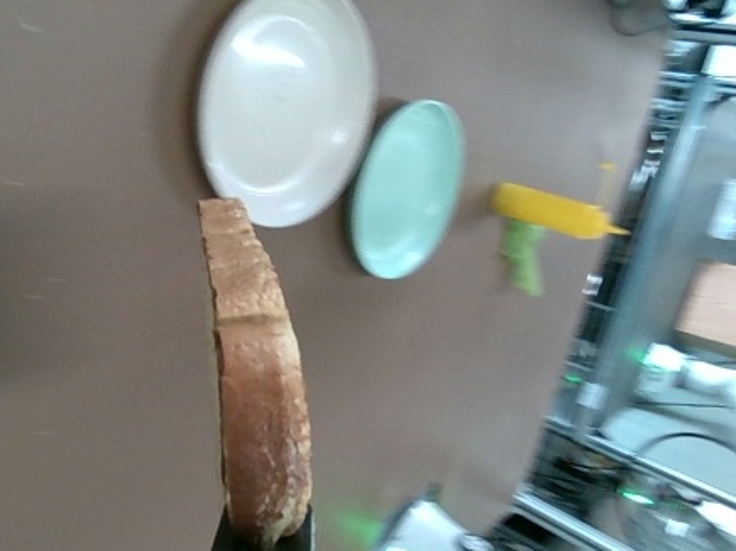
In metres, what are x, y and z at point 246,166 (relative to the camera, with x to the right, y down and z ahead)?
(-0.101, -0.090, 0.537)

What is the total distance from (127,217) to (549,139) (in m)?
0.812

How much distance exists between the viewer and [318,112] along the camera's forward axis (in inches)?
23.20

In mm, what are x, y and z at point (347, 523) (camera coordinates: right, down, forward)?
(-31, 363, 951)

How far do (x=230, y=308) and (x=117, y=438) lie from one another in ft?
1.458

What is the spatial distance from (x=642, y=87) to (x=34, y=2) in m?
1.352

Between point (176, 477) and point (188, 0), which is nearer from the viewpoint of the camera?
point (188, 0)

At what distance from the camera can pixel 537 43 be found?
0.943 meters

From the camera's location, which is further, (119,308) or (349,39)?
(349,39)

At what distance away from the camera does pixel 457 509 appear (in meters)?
1.376

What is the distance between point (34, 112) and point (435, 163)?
0.494 metres

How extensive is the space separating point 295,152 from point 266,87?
0.235 ft

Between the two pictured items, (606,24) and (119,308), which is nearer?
(119,308)

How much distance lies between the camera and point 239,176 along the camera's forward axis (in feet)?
1.744

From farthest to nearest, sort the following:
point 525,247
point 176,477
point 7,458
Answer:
point 525,247, point 176,477, point 7,458

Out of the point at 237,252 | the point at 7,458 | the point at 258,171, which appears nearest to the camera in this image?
the point at 237,252

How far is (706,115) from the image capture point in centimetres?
214.3

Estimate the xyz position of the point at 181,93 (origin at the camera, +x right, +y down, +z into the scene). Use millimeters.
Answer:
(-137, -133, 473)

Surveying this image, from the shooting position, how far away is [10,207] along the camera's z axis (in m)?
0.391

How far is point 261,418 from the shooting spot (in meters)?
0.125

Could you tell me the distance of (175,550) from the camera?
63.6 cm

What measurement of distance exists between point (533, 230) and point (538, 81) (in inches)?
9.44

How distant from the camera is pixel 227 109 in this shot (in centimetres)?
50.0
